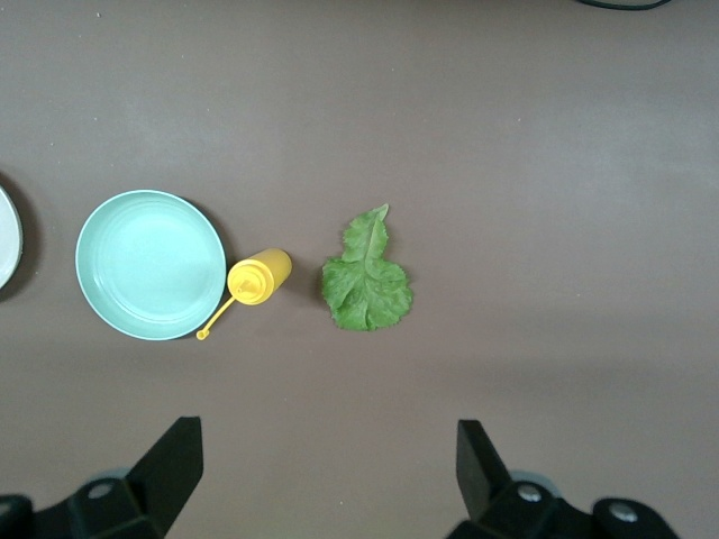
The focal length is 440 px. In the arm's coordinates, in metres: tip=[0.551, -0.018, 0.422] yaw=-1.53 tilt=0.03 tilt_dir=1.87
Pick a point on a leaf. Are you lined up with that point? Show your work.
Leaf: pixel (365, 289)
Going straight down, the gripper lands at: (359, 278)
Error right in the image ~ 0.007 m
Error up in the image ~ -0.015 m
Image right, in the arm's axes = (cos(yaw), sin(yaw)) = (cos(-1.53), sin(-1.53)) = (0.041, -0.999)
Image up, in the arm's axes = (-sin(yaw), cos(yaw)) = (0.999, 0.041)
Move = error right * image right + error up * image up = 0.007 * (0.041, -0.999) + (-0.015) * (0.999, 0.041) = (-0.015, -0.008) m
New position = tip + move = (0.551, -0.018) + (-0.015, -0.008) = (0.536, -0.026) m
Length of the move = sqrt((-0.015)**2 + (-0.008)**2) = 0.017 m
Lined up (within 0.02 m)? 0.017 < 0.02, so yes
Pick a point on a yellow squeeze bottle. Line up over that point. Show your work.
Yellow squeeze bottle: pixel (258, 275)
Going straight down, the gripper lands at: (359, 278)
Error right in the image ~ -0.097 m
Error up in the image ~ 0.023 m
Image right, in the arm's axes = (cos(yaw), sin(yaw)) = (cos(-1.53), sin(-1.53)) = (0.041, -0.999)
Image up, in the arm's axes = (-sin(yaw), cos(yaw)) = (0.999, 0.041)
Move = error right * image right + error up * image up = -0.097 * (0.041, -0.999) + 0.023 * (0.999, 0.041) = (0.019, 0.098) m
New position = tip + move = (0.551, -0.018) + (0.019, 0.098) = (0.570, 0.080) m
Length of the move = sqrt(0.019**2 + 0.098**2) = 0.100 m
Lined up before the move (within 0.02 m)? 0.100 >= 0.02, so no
